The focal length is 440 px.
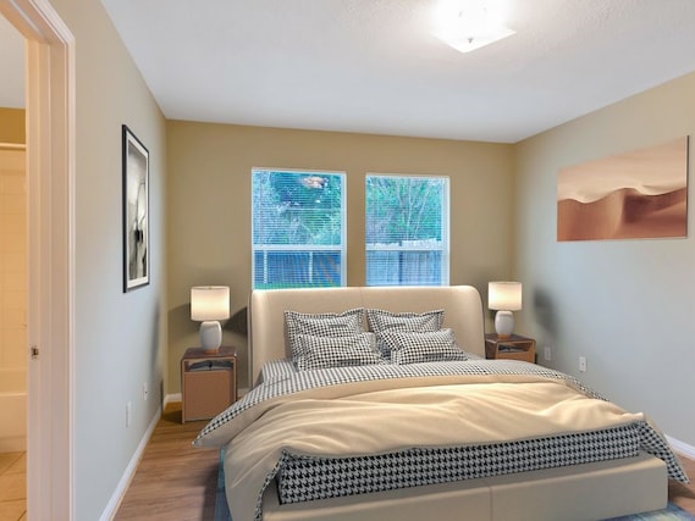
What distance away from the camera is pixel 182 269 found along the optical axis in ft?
12.5

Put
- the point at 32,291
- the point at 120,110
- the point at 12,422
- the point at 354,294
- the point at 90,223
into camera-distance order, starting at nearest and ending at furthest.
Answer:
the point at 32,291 → the point at 90,223 → the point at 120,110 → the point at 12,422 → the point at 354,294

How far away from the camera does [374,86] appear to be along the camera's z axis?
9.90 ft

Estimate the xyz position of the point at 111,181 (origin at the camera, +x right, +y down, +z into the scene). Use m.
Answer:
(-1.19, -0.40, 2.19)

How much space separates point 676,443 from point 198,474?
3.06 m

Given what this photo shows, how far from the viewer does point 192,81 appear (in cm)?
292

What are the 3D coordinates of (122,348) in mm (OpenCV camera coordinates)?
(-1239, 485, 2389)

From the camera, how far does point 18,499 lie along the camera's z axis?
2.30 meters

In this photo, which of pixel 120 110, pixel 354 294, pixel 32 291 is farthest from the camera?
pixel 354 294

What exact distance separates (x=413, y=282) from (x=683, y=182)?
228 centimetres

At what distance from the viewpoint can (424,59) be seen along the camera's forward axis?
2.62m

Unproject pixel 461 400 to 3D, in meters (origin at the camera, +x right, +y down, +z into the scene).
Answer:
(0.53, 0.66, 2.05)

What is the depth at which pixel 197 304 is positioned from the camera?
341 cm

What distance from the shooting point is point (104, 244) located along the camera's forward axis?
2056 millimetres

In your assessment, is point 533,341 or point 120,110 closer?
point 120,110

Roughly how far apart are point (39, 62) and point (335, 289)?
253 cm

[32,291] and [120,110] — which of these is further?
[120,110]

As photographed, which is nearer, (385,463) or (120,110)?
(385,463)

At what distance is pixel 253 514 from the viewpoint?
1.62 meters

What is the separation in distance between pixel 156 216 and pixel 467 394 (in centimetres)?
260

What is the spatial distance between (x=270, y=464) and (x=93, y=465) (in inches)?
33.9

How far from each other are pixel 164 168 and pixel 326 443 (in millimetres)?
2868

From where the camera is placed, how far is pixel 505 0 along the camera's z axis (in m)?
2.02
